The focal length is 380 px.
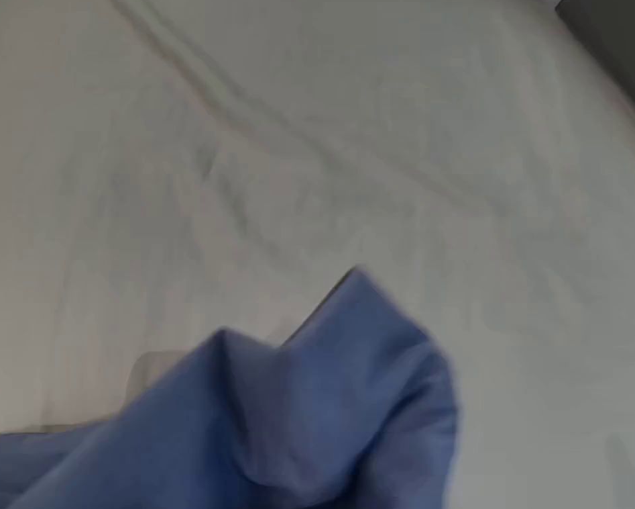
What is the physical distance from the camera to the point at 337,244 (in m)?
0.207

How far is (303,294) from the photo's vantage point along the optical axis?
18.7 centimetres

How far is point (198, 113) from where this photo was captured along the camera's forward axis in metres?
0.227

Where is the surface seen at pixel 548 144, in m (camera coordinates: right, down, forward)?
(0.240, -0.135, 0.363)

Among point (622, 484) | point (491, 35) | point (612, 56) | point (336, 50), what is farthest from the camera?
point (612, 56)

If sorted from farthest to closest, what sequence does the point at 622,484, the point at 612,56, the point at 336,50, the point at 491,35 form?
the point at 612,56 > the point at 491,35 > the point at 336,50 > the point at 622,484

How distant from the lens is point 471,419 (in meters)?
0.175

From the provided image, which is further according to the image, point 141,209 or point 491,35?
point 491,35

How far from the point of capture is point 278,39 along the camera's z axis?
0.293 m

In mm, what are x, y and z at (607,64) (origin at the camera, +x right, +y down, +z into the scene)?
(745, -612, 806)

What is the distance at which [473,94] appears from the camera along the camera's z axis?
0.353 m

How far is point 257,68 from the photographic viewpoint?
0.869 ft

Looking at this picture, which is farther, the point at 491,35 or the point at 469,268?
the point at 491,35

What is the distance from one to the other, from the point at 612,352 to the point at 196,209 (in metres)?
0.316

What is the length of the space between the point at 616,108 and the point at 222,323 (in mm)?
859

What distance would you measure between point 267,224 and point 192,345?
0.072 m

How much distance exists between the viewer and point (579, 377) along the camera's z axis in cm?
21.3

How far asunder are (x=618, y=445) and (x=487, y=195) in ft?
0.725

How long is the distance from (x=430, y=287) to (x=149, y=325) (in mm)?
148

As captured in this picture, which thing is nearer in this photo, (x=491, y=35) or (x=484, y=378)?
(x=484, y=378)

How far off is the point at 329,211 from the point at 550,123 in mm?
352

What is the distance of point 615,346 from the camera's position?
0.241 metres

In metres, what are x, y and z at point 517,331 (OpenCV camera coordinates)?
(0.126, 0.046, 0.215)
